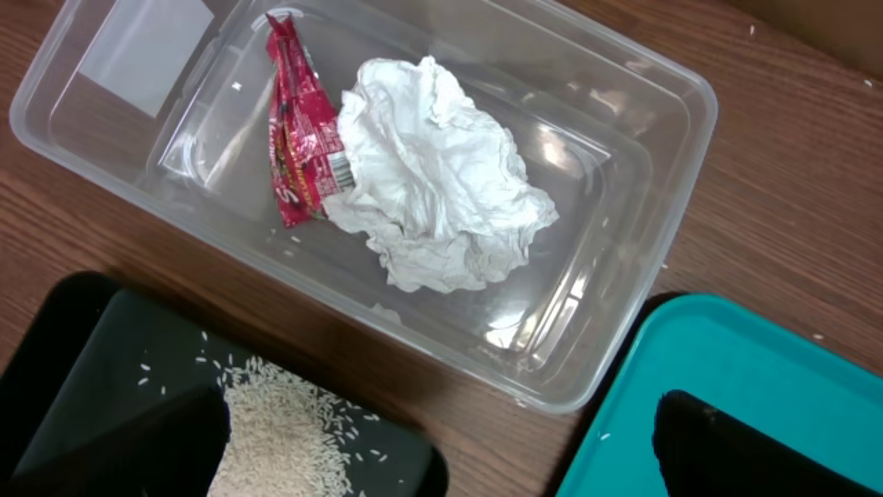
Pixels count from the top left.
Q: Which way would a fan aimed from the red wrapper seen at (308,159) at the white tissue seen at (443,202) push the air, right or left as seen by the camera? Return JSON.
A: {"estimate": "right"}
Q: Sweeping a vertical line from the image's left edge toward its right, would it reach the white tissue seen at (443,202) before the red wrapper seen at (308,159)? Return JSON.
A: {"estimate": "no"}
